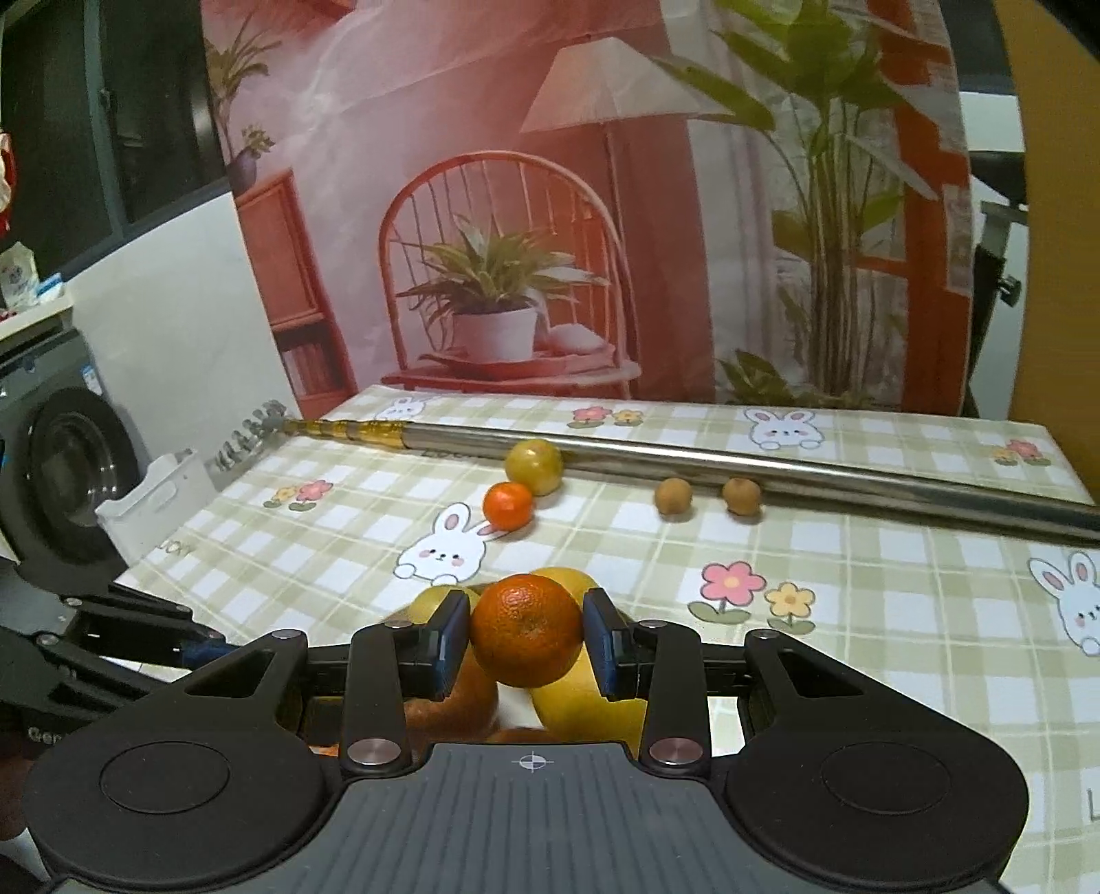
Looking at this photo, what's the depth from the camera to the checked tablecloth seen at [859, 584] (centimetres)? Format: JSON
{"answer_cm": 28.3}
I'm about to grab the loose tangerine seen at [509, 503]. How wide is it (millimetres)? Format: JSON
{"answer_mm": 41}
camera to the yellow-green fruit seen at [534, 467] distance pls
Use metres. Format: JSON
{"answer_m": 0.420}
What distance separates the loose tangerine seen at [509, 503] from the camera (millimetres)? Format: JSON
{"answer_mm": 398}
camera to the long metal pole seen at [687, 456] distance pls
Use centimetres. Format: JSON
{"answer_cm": 40.6}
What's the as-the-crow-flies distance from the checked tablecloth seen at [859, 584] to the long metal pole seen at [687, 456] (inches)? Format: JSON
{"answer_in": 6.9}
